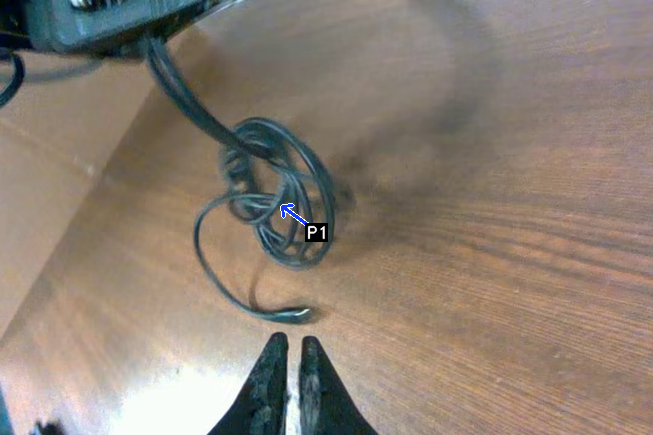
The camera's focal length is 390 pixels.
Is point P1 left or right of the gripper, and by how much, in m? 0.016m left, approximately.
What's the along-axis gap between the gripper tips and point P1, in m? Approximately 0.286m.
